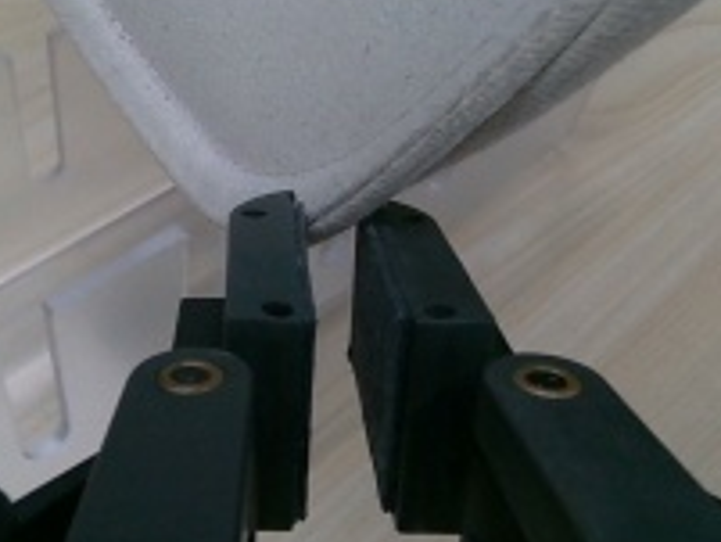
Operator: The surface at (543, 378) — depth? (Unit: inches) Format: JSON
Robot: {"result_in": 3}
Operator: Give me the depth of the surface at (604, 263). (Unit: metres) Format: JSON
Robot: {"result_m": 0.24}
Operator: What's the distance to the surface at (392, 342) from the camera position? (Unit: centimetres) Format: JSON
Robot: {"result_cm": 9}
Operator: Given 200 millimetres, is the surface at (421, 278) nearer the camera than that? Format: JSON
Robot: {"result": true}
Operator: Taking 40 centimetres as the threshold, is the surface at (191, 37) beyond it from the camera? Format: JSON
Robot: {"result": false}
